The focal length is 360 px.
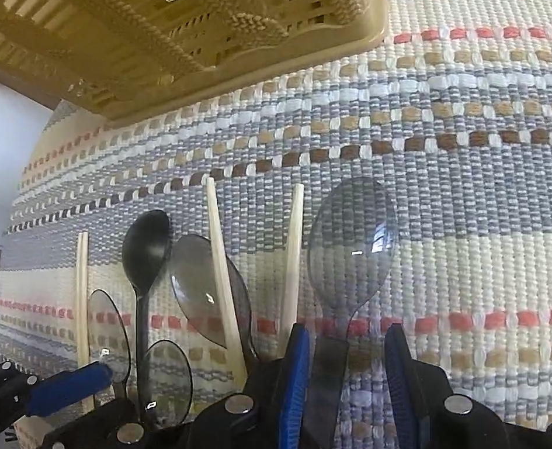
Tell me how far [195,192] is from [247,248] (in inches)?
2.04

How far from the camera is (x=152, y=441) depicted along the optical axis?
0.235 feet

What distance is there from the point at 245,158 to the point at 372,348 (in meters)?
0.125

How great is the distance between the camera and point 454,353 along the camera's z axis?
142 millimetres

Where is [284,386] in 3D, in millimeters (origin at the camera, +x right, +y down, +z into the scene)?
(1, 44, 92)

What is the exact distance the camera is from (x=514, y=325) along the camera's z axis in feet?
0.432

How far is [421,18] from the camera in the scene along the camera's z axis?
0.589 ft

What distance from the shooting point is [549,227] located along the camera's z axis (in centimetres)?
13.2

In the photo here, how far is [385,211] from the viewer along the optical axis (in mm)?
168

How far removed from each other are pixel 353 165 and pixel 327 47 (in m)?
0.075

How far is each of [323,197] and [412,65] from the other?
0.091 meters

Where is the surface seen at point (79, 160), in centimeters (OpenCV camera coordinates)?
(-16.5, -5.4, 26.3)

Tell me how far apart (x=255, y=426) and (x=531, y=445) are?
0.068 metres

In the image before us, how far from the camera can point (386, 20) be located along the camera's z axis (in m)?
0.185

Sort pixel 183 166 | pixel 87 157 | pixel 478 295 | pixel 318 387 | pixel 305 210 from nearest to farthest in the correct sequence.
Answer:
pixel 478 295 → pixel 318 387 → pixel 305 210 → pixel 183 166 → pixel 87 157

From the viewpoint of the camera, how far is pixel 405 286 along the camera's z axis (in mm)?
158

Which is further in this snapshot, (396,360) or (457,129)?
(457,129)

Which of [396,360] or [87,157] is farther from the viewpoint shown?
[87,157]

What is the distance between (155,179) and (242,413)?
18.8cm

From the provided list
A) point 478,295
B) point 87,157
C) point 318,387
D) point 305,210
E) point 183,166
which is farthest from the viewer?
point 87,157

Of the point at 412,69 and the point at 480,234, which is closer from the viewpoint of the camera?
the point at 480,234

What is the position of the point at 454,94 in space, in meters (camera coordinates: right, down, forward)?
(0.090, -0.070, 0.163)

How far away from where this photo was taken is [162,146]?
23.9cm
